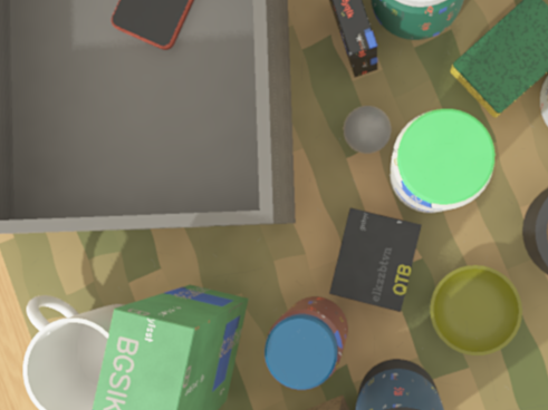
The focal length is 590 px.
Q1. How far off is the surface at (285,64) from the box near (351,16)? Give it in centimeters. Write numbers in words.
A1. eight centimetres

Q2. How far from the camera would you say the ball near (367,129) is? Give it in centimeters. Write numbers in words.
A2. fifty-three centimetres

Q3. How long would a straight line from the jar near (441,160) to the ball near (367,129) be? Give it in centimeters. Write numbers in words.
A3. thirteen centimetres

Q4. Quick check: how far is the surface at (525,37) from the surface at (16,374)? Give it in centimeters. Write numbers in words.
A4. one hundred twenty-six centimetres

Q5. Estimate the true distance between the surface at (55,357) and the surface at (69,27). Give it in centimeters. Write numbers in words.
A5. thirty-three centimetres

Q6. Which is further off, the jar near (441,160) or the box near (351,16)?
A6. the box

